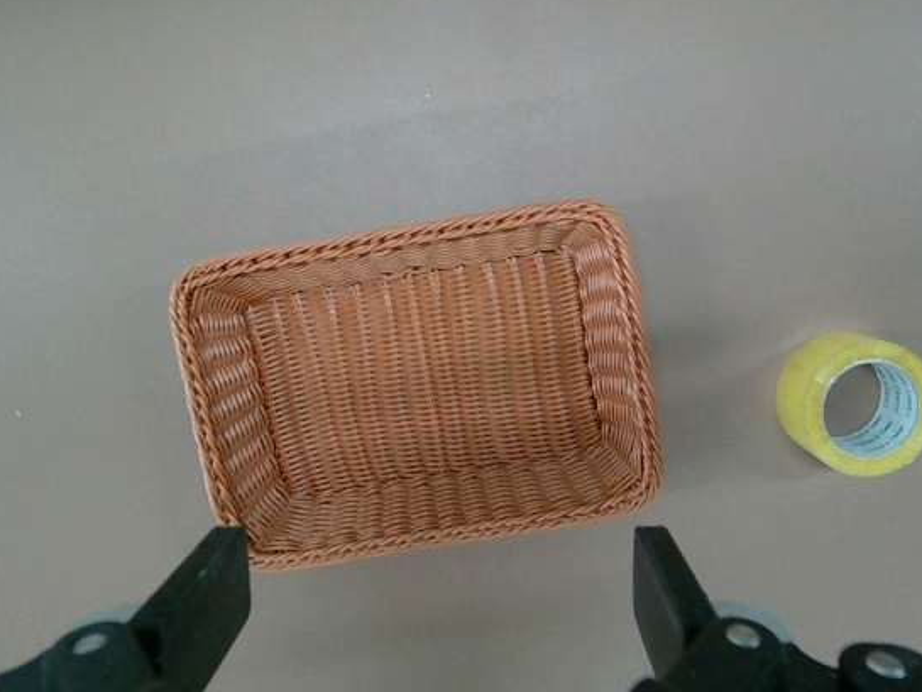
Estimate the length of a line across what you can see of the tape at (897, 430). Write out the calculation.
Physical span ≈ 10.5 cm
Edge pixels: (826, 462), (886, 343)
Apparent span = sqrt((886 - 826)^2 + (462 - 343)^2) = 133 px
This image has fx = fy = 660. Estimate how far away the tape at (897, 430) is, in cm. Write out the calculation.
Depth = focal length * physical span / apparent span = 660 * 10.5 / 133 = 52.1 cm
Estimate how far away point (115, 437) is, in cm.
54.3
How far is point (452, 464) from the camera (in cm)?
54.9
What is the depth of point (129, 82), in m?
0.52
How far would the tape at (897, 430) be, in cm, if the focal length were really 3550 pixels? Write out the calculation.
Depth = focal length * physical span / apparent span = 3550 * 10.5 / 133 = 280.3 cm
